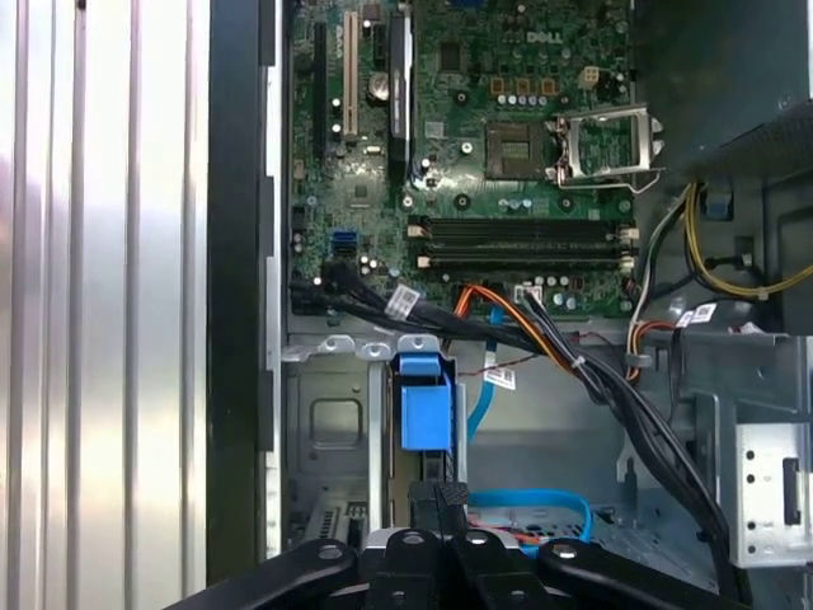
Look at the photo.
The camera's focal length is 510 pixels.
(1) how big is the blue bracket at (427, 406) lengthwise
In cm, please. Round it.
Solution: 4 cm.
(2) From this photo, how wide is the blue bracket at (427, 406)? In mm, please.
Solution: 21 mm.
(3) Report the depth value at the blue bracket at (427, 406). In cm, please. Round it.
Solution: 21 cm.
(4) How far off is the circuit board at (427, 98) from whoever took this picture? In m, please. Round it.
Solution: 0.36 m.
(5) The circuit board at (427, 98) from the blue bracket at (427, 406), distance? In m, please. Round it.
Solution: 0.24 m.
